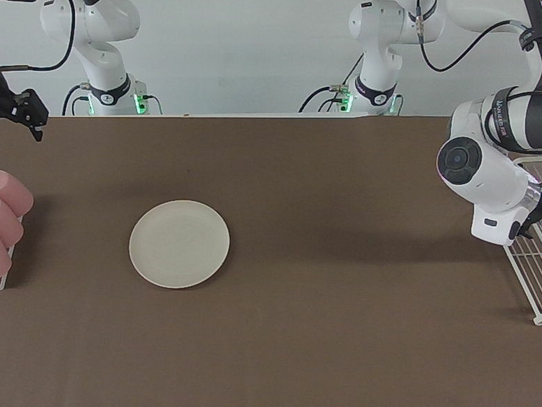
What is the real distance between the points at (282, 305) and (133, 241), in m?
0.36
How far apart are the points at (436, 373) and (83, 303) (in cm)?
73.1
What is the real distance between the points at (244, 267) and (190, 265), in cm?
12.3
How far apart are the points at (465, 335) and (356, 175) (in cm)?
45.4
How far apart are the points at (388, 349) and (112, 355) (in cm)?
55.5
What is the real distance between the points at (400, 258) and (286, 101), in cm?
122.0
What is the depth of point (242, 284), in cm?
94.4
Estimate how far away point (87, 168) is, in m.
1.13
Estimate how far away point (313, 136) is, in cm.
121.1
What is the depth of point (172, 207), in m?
1.04
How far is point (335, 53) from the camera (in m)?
1.83
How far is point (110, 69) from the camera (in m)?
1.21
